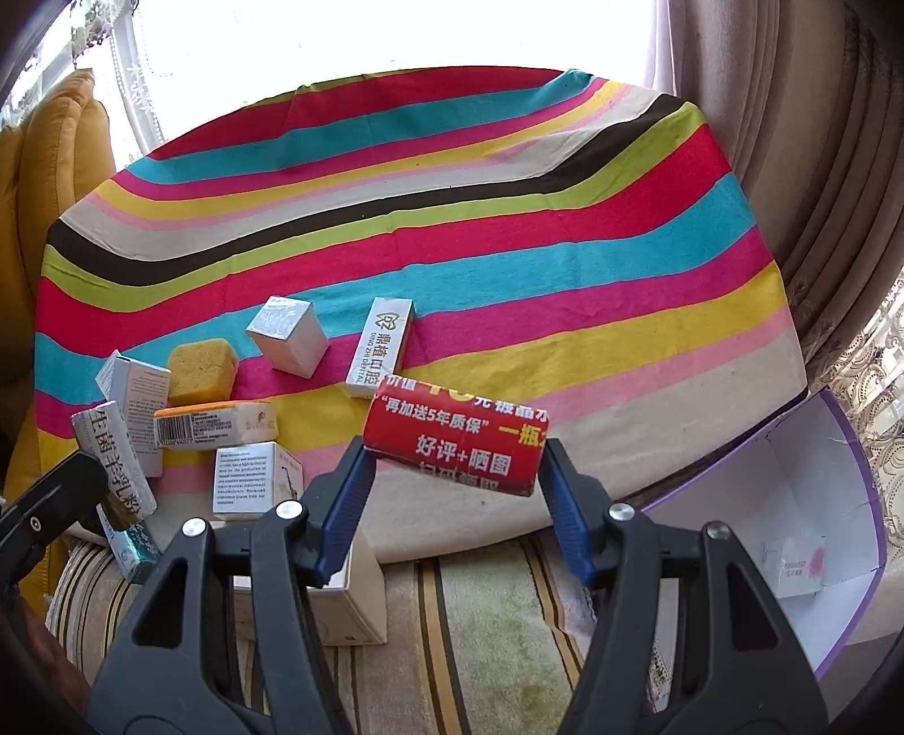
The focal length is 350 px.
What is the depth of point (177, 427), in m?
0.152
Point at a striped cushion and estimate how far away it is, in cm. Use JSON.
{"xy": [480, 633], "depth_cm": 12.5}
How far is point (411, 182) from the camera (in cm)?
41.6
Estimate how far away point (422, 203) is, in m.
0.377
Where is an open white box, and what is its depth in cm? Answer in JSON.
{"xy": [350, 599], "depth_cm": 10.5}
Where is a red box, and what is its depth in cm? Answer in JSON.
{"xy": [457, 435], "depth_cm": 9.4}
